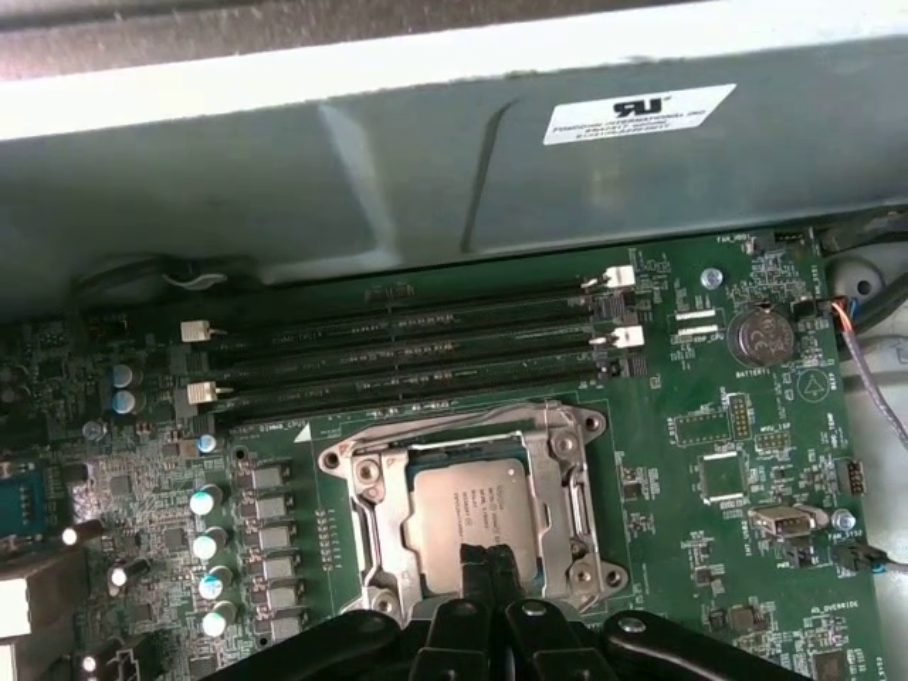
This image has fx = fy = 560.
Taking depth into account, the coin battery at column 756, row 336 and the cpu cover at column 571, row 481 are 85mm apart.
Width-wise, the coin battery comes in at 24mm.
